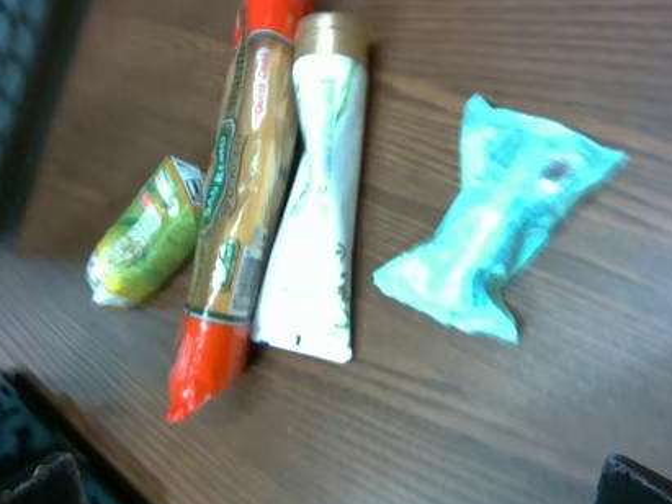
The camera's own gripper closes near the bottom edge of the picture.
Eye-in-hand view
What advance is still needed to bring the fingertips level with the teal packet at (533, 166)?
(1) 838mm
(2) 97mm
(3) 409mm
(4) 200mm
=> 4
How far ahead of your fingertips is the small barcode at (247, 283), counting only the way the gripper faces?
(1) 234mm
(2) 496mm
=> 1
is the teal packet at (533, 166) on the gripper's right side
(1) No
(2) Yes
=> 2
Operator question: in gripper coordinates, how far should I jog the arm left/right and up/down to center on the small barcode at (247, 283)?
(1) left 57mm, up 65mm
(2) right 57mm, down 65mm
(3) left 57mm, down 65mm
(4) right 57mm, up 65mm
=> 3
